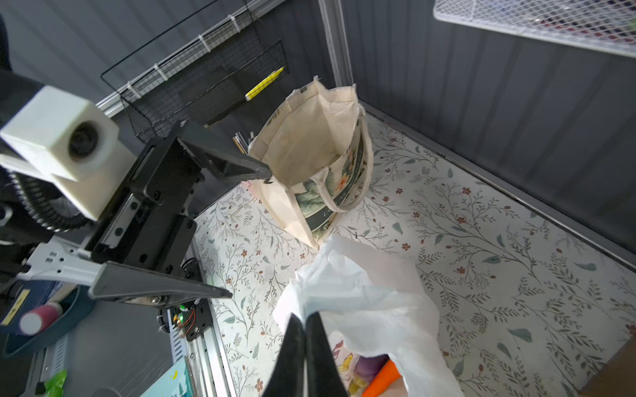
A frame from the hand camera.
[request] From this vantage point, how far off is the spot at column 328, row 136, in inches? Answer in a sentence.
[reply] The spot at column 328, row 136 appears at a camera distance of 23.8 inches.
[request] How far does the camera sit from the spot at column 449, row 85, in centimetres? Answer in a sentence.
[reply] The spot at column 449, row 85 lies at roughly 50.9 centimetres from the camera.
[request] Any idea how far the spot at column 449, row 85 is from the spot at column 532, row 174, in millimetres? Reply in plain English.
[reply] Straight-line distance, the spot at column 449, row 85 to the spot at column 532, row 174: 249 millimetres.
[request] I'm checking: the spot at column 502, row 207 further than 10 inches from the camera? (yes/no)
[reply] Yes
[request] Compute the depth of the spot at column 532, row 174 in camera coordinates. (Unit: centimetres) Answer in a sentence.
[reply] From where the picture was taken, the spot at column 532, row 174 is about 46.9 centimetres away.
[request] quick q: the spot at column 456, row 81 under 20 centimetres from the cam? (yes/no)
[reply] No
